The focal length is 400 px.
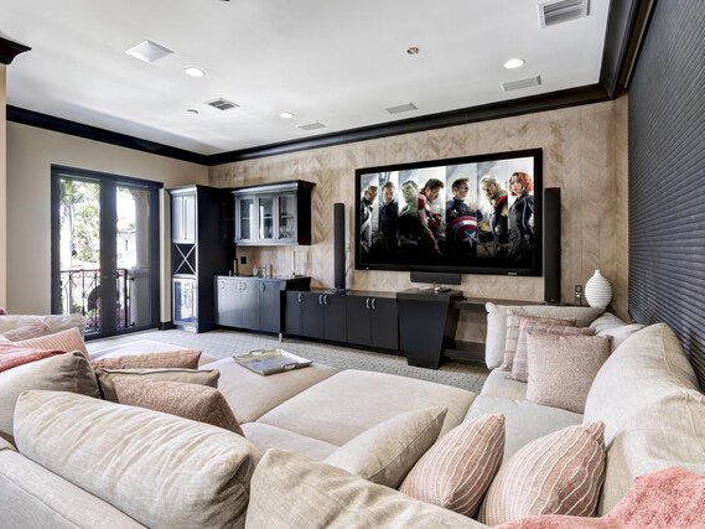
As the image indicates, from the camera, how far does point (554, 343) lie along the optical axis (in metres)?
2.18

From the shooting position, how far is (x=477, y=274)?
462 centimetres

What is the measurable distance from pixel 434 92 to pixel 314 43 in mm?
1454

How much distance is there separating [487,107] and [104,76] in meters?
3.83

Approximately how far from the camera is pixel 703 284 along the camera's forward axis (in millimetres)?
1552

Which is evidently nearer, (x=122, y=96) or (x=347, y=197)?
(x=122, y=96)

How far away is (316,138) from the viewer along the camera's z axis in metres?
5.72

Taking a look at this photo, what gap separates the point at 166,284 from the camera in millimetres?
6407

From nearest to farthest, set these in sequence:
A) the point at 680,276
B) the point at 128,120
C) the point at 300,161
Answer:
the point at 680,276, the point at 128,120, the point at 300,161

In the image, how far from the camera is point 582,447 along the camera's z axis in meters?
0.92

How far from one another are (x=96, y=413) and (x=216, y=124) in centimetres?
484

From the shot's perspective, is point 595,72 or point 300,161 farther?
point 300,161

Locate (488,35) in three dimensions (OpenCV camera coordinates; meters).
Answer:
(1.03, -1.73, 3.03)

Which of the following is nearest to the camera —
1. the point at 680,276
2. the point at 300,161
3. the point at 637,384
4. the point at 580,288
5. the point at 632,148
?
the point at 637,384

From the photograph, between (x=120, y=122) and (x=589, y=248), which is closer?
(x=589, y=248)

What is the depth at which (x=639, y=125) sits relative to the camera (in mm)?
3025

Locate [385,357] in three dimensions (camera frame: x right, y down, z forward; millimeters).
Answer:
(398, 1099, 4775)

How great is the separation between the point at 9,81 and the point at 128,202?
2.25m

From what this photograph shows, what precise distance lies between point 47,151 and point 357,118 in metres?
3.77

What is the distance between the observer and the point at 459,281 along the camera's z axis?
4.69m

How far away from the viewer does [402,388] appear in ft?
7.31

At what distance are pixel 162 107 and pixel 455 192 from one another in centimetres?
346

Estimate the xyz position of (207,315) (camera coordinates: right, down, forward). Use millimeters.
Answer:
(-2239, 785, 6294)
